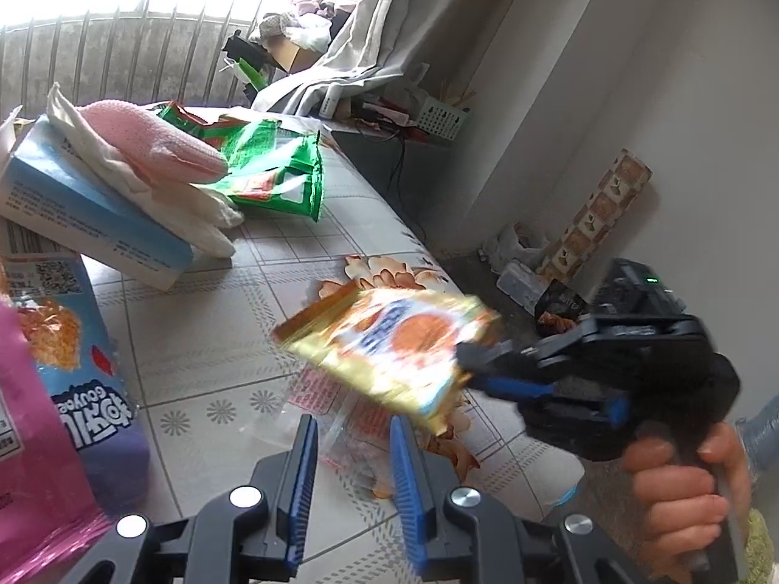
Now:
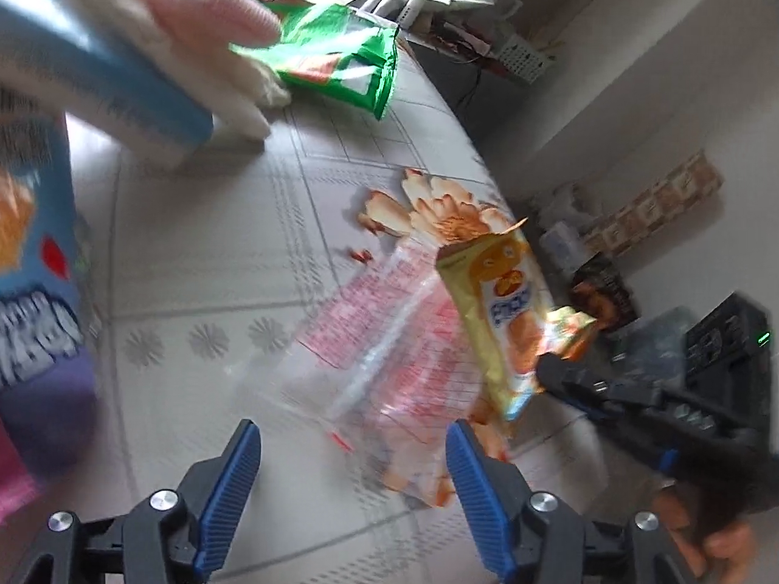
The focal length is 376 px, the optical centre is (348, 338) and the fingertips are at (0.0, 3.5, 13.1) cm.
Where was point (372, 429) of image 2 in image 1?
[356, 454]
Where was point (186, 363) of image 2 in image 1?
[208, 429]
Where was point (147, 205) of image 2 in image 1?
[153, 319]
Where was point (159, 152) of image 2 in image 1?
[157, 278]
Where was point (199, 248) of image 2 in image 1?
[201, 347]
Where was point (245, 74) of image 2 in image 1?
[206, 205]
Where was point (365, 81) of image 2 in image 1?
[299, 191]
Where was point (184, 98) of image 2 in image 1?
[168, 234]
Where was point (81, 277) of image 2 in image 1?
[120, 375]
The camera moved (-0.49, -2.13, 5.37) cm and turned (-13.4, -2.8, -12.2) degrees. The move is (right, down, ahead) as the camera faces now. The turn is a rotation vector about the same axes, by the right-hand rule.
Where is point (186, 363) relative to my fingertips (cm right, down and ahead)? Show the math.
Match in image 1: (208, 429)
Lens distortion: small
Corrected for the turn = (208, 429) rotated by (13.4, 2.8, 12.2) degrees = (225, 311)
Disparity in y = 311 - 363 = -52 px
Pixels from centre = 311 - 338 = -27 px
Depth = (focal length * move down - pixels from centre * move ahead) / disparity = (376 * (-2.13) - (-27) * 5.37) / (-52) = (-800.88 - (-144.99)) / (-52) = -655.89 / (-52) = 12.6 cm
Right of the camera: about -5.8 cm
Down from the camera: about 0.9 cm
From the fingertips = (right, down, depth) - fingertips = (-5.8, 0.9, 12.6) - (0.0, 3.5, 13.1) = (-5.8, -2.6, -0.5) cm
Between the fingers? no
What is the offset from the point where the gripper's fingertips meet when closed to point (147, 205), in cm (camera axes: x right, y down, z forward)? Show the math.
Match in image 1: (153, 319)
Lens distortion: too large to triangulate
Estimated depth: about 15.1 cm
Right of the camera: about -9.5 cm
Down from the camera: about -6.3 cm
From the fingertips = (right, down, depth) - fingertips = (-9.5, -6.3, 15.1) - (0.0, 3.5, 13.1) = (-9.5, -9.8, 2.0) cm
Between the fingers? no
